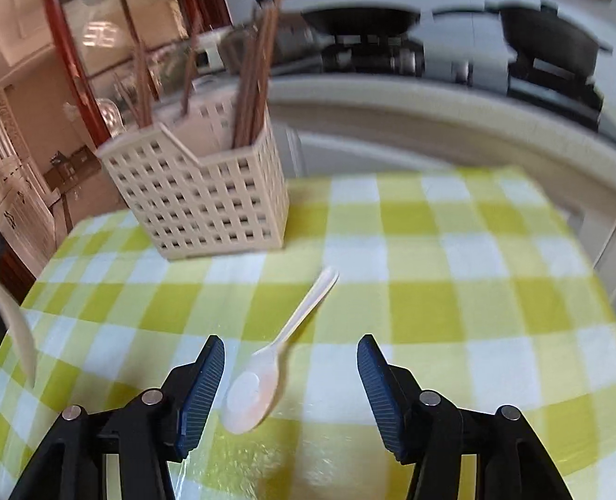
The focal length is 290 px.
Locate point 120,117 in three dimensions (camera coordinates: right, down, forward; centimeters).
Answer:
(-208.7, -157.0, 250.5)

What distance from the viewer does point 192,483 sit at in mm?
129

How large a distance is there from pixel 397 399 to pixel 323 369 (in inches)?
4.61

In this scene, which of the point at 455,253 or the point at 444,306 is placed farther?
the point at 455,253

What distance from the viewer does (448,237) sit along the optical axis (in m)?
0.257

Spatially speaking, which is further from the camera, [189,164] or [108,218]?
[108,218]

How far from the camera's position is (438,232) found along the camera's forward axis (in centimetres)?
26.5

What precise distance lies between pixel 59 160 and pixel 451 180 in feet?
19.655

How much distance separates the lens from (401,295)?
0.219 m

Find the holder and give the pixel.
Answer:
(204, 197)

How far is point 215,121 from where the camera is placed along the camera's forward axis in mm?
260

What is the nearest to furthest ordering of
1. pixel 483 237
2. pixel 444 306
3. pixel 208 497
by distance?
1. pixel 208 497
2. pixel 444 306
3. pixel 483 237

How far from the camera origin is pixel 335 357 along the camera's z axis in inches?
7.49

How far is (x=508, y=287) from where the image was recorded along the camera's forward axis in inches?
7.99

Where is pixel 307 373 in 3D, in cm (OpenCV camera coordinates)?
(0.0, 8.5, 18.4)

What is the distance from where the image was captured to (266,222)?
0.832 feet

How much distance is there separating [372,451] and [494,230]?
24.1cm

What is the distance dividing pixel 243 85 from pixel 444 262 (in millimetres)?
242
